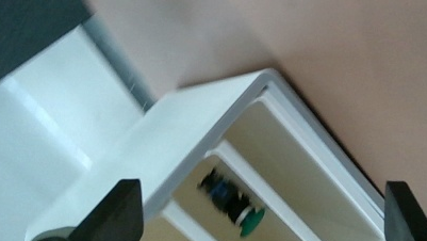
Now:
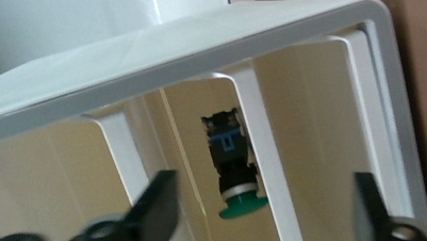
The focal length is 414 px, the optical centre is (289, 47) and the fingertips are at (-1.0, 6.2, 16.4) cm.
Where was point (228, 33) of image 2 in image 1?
[200, 126]
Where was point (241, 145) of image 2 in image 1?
[230, 188]
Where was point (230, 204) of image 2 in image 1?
[243, 226]
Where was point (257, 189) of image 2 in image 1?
[254, 207]
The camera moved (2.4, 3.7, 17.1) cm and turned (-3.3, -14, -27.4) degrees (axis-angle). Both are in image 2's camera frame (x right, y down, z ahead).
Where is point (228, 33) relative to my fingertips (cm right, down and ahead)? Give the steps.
In image 1: (200, 126)
Lens distortion: small
With the camera's turn undone = (200, 126) rotated by (3.3, 14, 27.4) degrees = (279, 76)
Parallax in x = 279 - 228 = 51 px
Pixels from centre = 279 - 289 = -10 px
Depth = (focal length × move right - pixels from centre × move ahead) / parallax = (414 × 2.4 - (-10) × 17.1) / 51 = (993.6 - (-171)) / 51 = 1164.6 / 51 = 22.8 cm
Right of the camera = (x - centre x) × depth / focal length = (228 - 289) × 22.8 / 414 = -3.4 cm
Down from the camera = (y - centre y) × depth / focal length = (33 - 47) × 22.8 / 414 = -0.8 cm
Offset = (right, down, depth) - fingertips = (-3.4, -0.8, 22.8) - (-1.0, 6.2, 16.4) = (-2.4, -7.0, 6.4) cm
Between the fingers? no
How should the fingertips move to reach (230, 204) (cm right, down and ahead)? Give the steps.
In image 1: (243, 226)
Lens distortion: small
With the camera's turn undone = (243, 226) rotated by (3.3, 14, 27.4) degrees = (272, 180)
Parallax in x = 272 - 230 = 42 px
Pixels from centre = 272 - 289 = -17 px
Depth = (focal length × move right - pixels from centre × move ahead) / parallax = (414 × 2.4 - (-17) × 17.1) / 42 = (993.6 - (-290.7)) / 42 = 1284.3 / 42 = 30.6 cm
Right of the camera = (x - centre x) × depth / focal length = (230 - 289) × 30.6 / 414 = -4.4 cm
Down from the camera = (y - centre y) × depth / focal length = (204 - 47) × 30.6 / 414 = 11.6 cm
Offset = (right, down, depth) - fingertips = (-4.4, 11.6, 30.6) - (-1.0, 6.2, 16.4) = (-3.4, 5.4, 14.2) cm
Between the fingers? no
